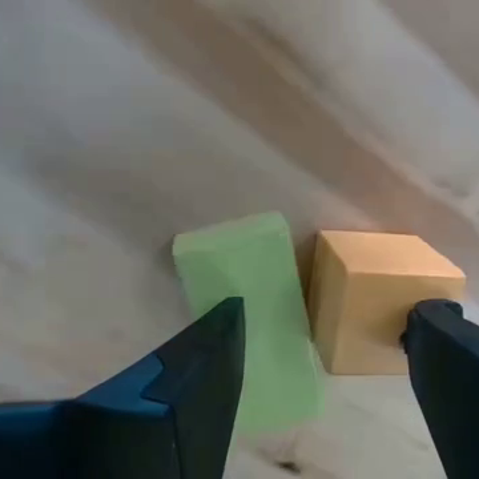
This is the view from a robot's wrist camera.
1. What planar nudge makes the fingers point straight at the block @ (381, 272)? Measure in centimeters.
right by 1.1 centimetres and up by 1.4 centimetres
